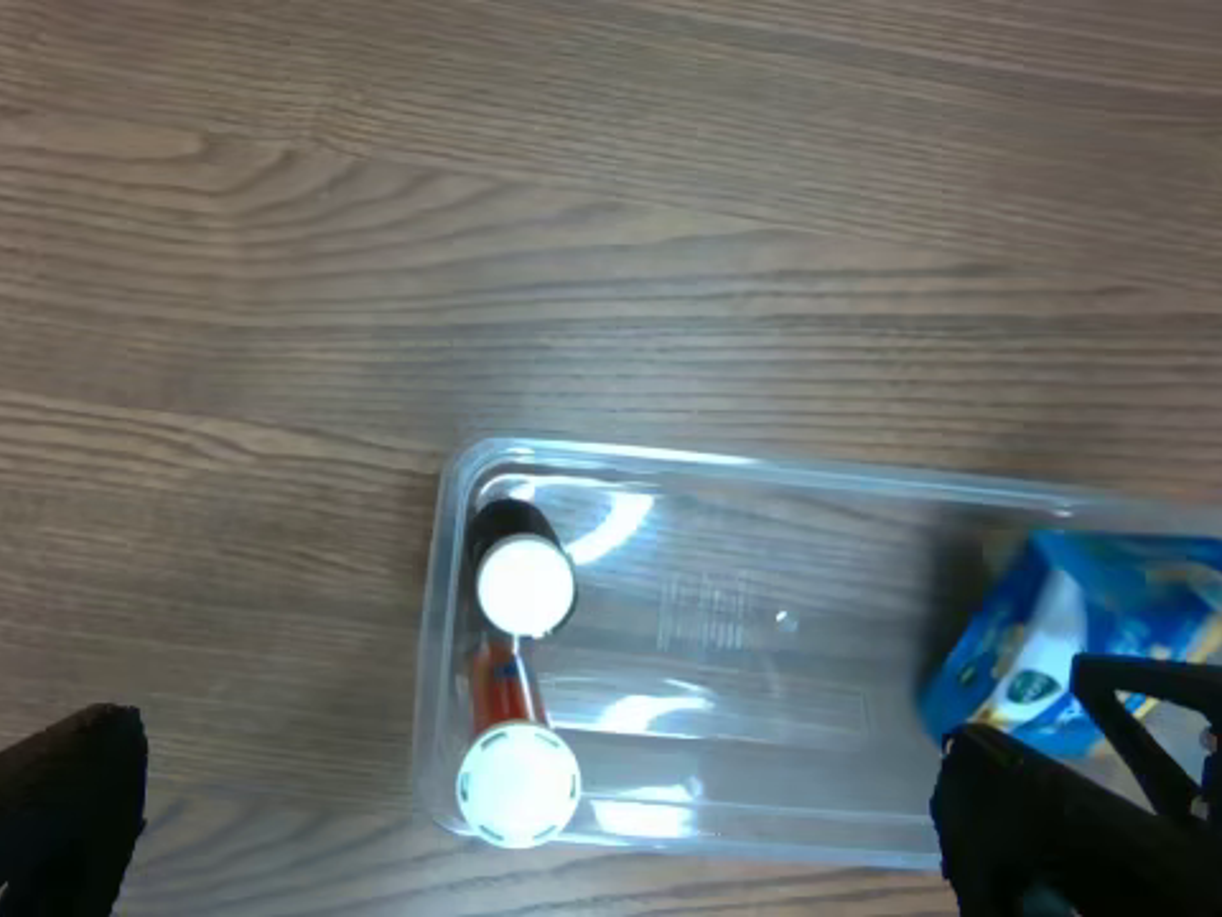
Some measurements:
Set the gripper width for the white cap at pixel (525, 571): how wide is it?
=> 29 millimetres
